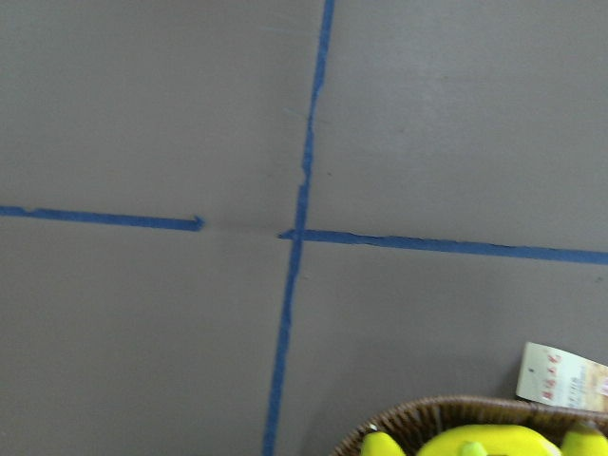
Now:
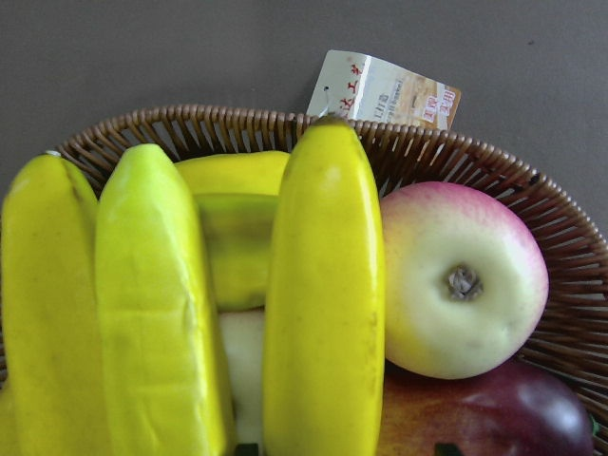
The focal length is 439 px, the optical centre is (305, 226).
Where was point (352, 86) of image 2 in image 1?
[552, 371]
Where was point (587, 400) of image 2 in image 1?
out of view
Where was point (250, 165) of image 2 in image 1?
[507, 438]
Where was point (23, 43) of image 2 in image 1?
[312, 327]
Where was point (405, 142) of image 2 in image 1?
out of view
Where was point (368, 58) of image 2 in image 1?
[559, 351]
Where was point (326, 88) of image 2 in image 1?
[531, 370]
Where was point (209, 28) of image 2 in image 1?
[442, 324]
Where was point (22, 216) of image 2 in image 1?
out of view
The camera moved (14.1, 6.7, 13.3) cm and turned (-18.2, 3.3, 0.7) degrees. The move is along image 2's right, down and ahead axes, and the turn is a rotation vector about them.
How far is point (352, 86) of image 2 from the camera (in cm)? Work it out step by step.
Same point in image 1: (552, 371)
Lens distortion: small
Corrected for the turn = (552, 371) rotated by (18.2, -3.3, -0.7) degrees = (509, 222)
Disparity in x = 509 − 352 = 157 px
Pixels from centre = 509 − 305 = 204 px
Depth = (focal length × move right − pixels from centre × move ahead) ÷ disparity = (439 × 14.1 − 204 × 13.3) ÷ 157 = (6189.9 − 2713.2) ÷ 157 = 3476.7 ÷ 157 = 22.1 cm
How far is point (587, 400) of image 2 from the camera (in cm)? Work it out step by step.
Same point in image 1: out of view, so can't triangulate
Depth ≈ 20.5 cm
